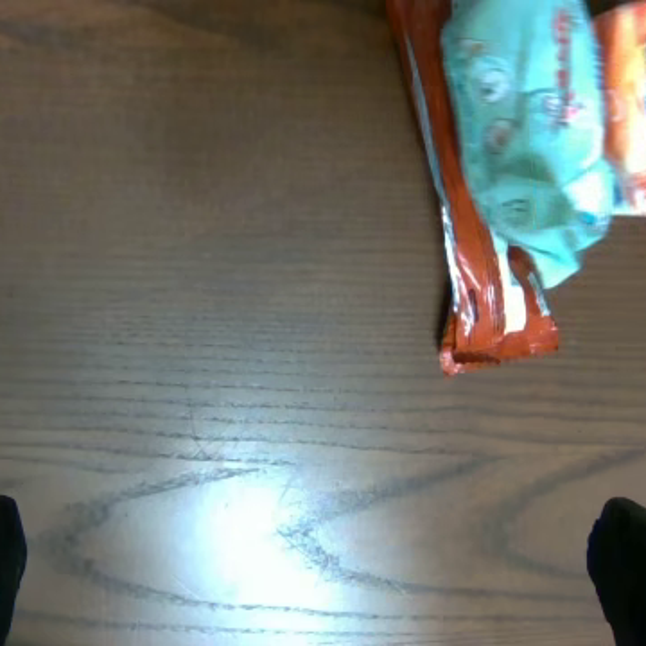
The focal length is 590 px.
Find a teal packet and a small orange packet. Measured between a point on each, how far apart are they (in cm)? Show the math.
Teal packet: at (521, 47), depth ≈ 19.8 cm
Small orange packet: at (501, 329), depth ≈ 24.7 cm
Difference in the image plane ≈ 9.7 cm
Depth difference = 24.7 - 19.8 = 4.9 cm
Distance = sqrt(difference in the image plane^2 + depth difference^2) = sqrt(9.7^2 + 4.9^2) = 10.9 cm
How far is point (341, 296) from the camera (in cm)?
25.7
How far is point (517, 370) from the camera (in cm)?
27.4
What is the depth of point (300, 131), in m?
0.241
